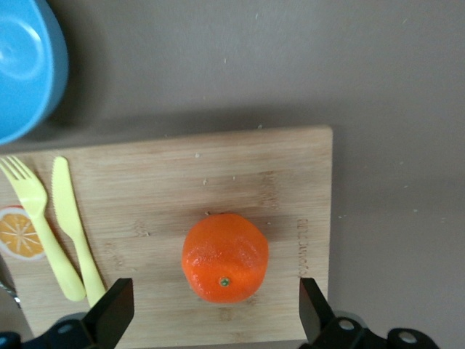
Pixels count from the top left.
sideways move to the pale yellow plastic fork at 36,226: left 17 centimetres
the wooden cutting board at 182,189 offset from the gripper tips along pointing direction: 9 centimetres
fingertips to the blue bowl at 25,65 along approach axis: 6 centimetres
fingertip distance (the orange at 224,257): 5 centimetres
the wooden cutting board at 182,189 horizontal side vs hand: left
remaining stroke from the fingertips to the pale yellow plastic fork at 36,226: 9 centimetres
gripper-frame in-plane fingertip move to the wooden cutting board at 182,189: left 4 centimetres, up 4 centimetres
